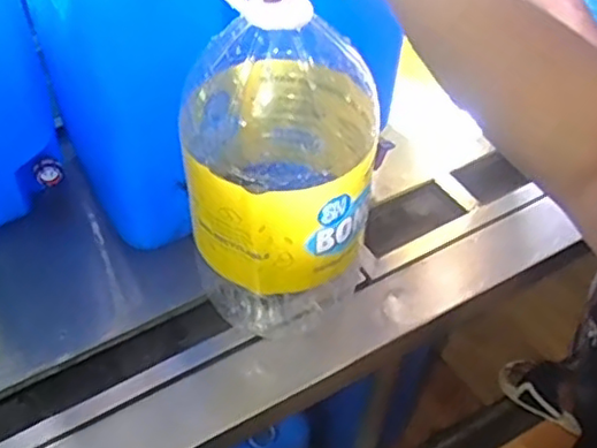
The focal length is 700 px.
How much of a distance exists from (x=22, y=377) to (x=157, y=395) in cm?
16.7

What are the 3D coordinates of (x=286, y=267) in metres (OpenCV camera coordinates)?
(-0.013, 0.044, 0.717)

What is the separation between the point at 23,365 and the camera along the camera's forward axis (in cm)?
84.5

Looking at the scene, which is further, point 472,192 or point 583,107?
point 472,192

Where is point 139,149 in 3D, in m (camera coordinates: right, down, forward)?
(-0.184, -0.086, 0.787)

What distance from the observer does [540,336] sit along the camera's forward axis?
1795 mm

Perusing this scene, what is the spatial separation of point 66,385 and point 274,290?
0.360 metres

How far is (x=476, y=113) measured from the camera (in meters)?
0.431

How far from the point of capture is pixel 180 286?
89.8cm

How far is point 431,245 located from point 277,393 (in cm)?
29.5

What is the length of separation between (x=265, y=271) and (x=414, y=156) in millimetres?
430

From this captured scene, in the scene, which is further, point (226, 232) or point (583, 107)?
point (226, 232)

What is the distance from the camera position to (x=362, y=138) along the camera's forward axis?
0.774 meters

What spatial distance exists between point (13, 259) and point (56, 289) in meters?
0.114

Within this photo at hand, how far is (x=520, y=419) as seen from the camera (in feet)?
5.231

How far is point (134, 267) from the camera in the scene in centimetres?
92.5

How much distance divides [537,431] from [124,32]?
4.111 feet

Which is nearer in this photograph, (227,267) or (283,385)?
(227,267)

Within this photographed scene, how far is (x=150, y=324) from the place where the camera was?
883mm

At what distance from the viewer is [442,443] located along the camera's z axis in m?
1.558

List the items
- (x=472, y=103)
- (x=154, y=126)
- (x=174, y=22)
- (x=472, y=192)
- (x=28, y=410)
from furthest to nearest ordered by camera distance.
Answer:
(x=472, y=192) > (x=28, y=410) > (x=154, y=126) > (x=174, y=22) > (x=472, y=103)

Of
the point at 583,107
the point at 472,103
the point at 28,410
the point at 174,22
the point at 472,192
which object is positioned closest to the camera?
the point at 583,107

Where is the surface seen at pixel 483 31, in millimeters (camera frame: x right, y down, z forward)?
(110, -115, 420)
